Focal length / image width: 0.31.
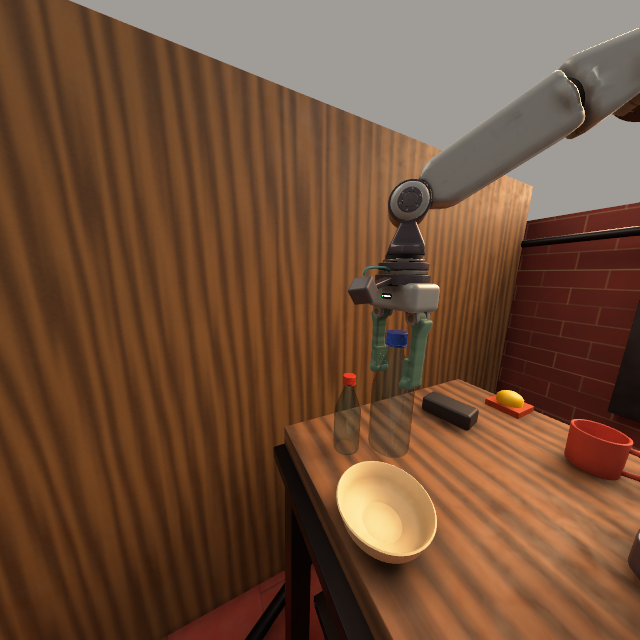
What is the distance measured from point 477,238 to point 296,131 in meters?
0.951

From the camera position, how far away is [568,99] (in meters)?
0.212

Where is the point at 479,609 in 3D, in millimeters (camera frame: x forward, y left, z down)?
(276, -194, 352)

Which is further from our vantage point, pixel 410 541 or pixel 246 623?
pixel 246 623

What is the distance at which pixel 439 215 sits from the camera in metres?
0.959

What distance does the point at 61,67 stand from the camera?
1.457ft

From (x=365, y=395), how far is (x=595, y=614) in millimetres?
698

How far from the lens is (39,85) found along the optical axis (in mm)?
436

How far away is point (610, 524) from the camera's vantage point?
1.237ft

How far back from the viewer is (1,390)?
1.596 feet

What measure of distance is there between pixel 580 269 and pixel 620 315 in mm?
270

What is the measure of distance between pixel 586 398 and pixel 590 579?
134.0 cm

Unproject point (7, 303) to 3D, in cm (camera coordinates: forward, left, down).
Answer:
(46.8, 64.4, -3.4)

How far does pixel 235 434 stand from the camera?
0.735m

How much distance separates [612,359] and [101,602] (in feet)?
7.120

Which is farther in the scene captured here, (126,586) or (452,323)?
(452,323)

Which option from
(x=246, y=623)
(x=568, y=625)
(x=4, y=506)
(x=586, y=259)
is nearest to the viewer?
(x=568, y=625)

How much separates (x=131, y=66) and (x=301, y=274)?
58.0 centimetres

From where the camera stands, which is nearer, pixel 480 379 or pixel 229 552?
pixel 229 552

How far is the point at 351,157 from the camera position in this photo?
74.0 cm

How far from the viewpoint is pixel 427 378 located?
1.119 metres

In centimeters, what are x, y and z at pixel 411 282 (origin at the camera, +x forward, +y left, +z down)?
(26.9, -10.9, -4.5)

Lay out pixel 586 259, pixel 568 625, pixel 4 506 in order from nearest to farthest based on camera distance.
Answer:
1. pixel 568 625
2. pixel 4 506
3. pixel 586 259
